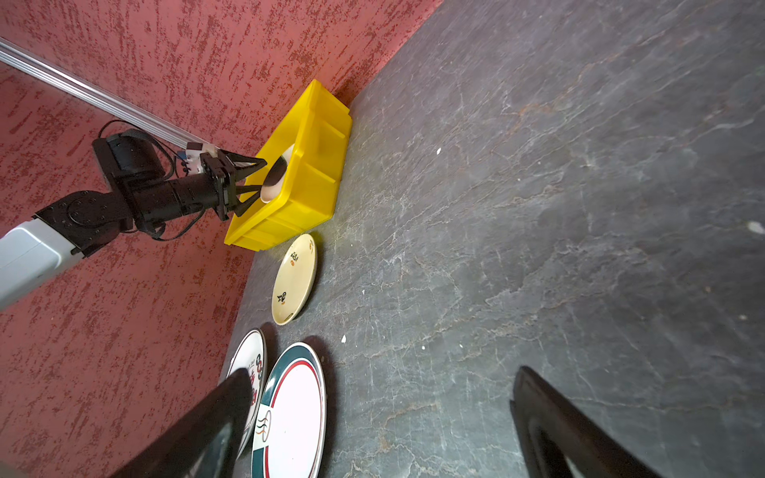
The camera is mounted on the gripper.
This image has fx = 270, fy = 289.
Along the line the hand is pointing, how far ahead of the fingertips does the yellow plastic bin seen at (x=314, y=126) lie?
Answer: 43.2 cm forward.
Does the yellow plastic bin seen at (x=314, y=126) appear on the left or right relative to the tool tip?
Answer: I'm going with left.
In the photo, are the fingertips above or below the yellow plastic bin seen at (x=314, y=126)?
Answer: In the photo, the fingertips are below the yellow plastic bin seen at (x=314, y=126).
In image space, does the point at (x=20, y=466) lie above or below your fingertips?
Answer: In the photo, the point at (x=20, y=466) is below the fingertips.
